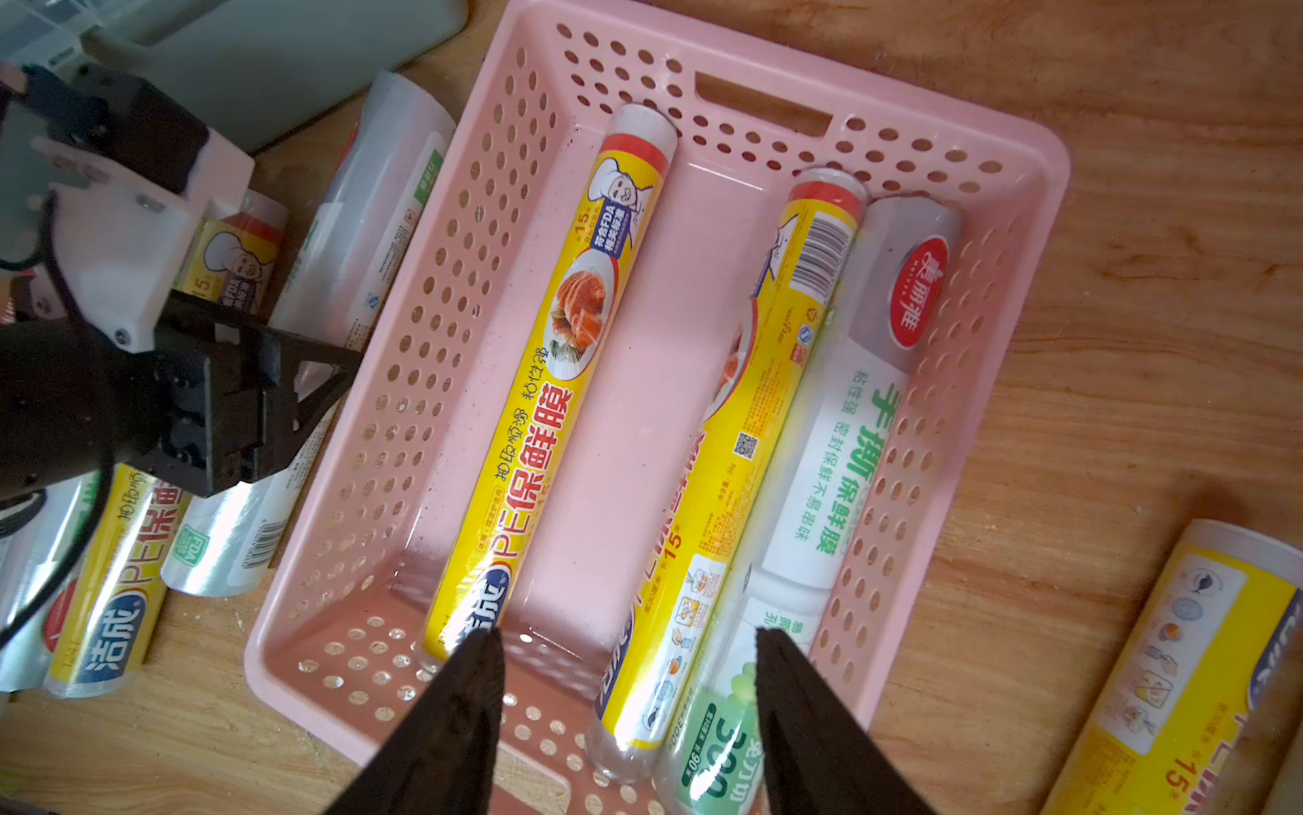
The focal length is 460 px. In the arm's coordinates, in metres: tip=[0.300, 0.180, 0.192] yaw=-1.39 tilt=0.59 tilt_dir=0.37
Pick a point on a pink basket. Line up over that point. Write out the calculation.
Pink basket: pixel (1044, 184)
Where the gripper would land: (674, 540)
Error right in the image: about 0.151 m
Error up in the image: about 0.141 m
Image right, in the arm's axes = (cos(yaw), sin(yaw)) = (cos(-1.39), sin(-1.39)) = (0.180, -0.984)
Image up, in the arm's axes = (-sin(yaw), cos(yaw)) = (0.984, 0.180)
Move = error right * image right + error up * image up = 0.151 * (0.180, -0.984) + 0.141 * (0.984, 0.180) = (0.166, -0.123) m
Goal = tip + move = (0.300, 0.180) + (0.166, -0.123) = (0.466, 0.057) m
Distance to move = sqrt(0.166^2 + (-0.123)^2) = 0.207 m
Lined up before moving (within 0.02 m)? 0.207 >= 0.02, so no
